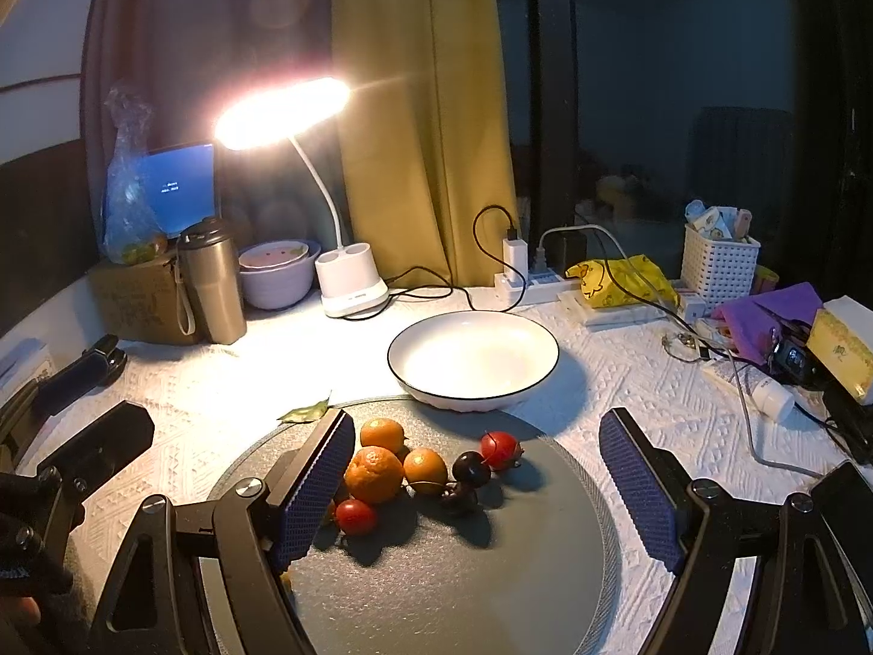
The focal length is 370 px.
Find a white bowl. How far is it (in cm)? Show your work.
Position in the image: (463, 361)
Edge pixels: (388, 361), (557, 361)
Size in the image = 557 - 388 = 169 px
True size: about 17.2 cm
Depth = focal length * true size / size in the image = 370 * 17.2 / 169 = 37.7 cm
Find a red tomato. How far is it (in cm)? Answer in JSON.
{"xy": [356, 519], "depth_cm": 21.0}
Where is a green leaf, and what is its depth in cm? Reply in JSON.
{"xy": [309, 413], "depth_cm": 33.1}
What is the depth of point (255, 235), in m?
0.587
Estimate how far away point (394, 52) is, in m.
0.390
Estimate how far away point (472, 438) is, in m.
0.305
